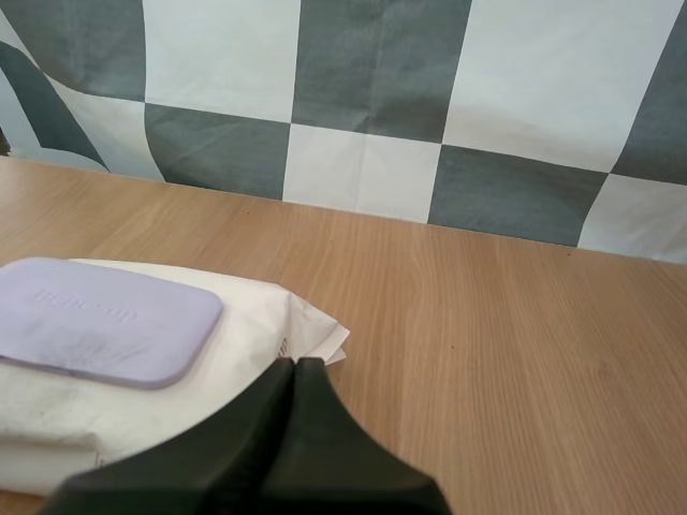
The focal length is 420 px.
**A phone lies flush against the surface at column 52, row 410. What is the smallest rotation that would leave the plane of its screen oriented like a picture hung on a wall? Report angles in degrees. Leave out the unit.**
61

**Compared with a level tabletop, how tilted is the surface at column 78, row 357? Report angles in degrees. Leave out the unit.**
6

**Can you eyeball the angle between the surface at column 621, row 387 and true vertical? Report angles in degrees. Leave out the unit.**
90

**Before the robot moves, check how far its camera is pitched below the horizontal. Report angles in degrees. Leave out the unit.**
35

